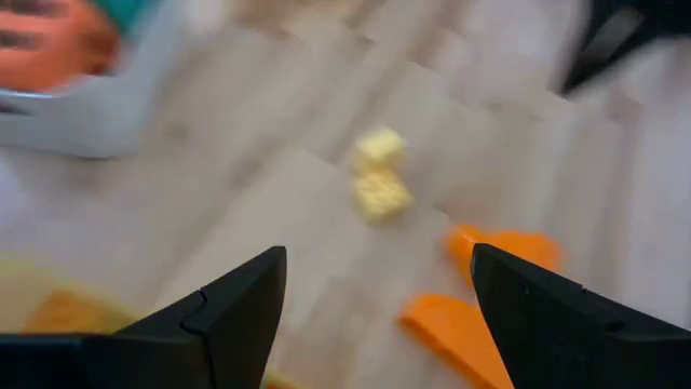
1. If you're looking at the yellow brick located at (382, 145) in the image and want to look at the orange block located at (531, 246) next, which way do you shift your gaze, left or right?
right
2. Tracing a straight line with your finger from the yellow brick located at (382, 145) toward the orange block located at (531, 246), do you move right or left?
right
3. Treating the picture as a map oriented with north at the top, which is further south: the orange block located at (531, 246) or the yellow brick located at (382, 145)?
the orange block
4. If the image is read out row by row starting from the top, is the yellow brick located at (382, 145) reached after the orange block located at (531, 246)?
no
